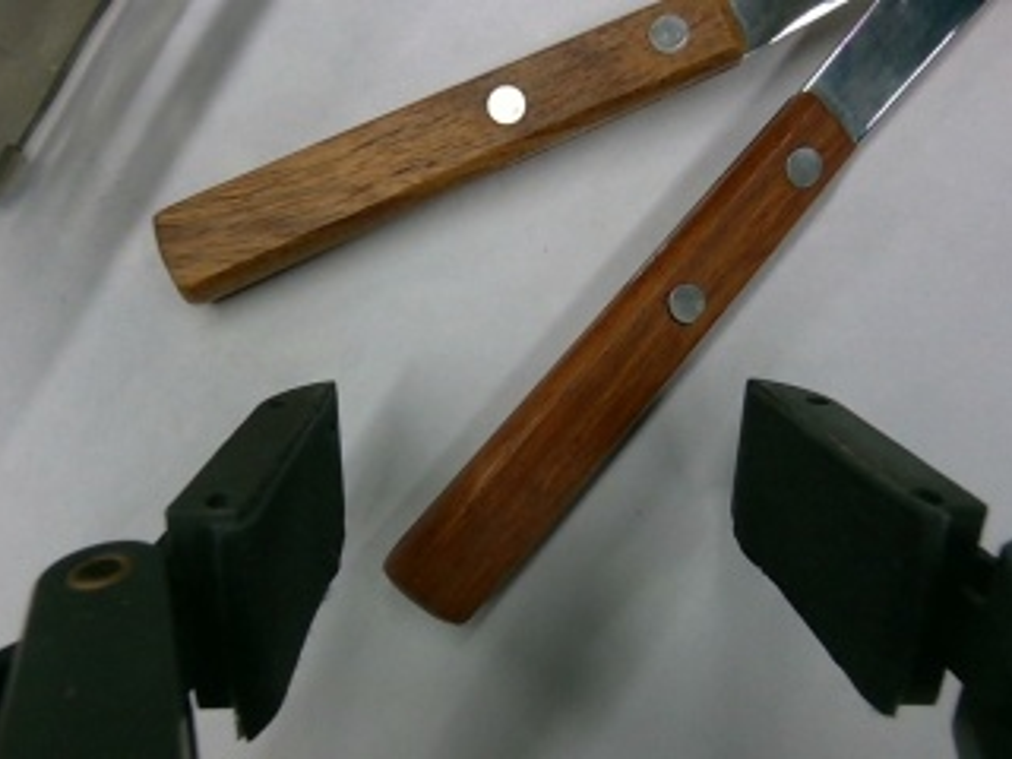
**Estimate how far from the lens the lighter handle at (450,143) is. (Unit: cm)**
10.9 centimeters

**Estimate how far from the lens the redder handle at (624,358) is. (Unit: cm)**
10.7 centimeters

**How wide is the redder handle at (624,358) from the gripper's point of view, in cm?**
1.5 centimeters

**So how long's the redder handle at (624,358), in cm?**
10.0 centimeters

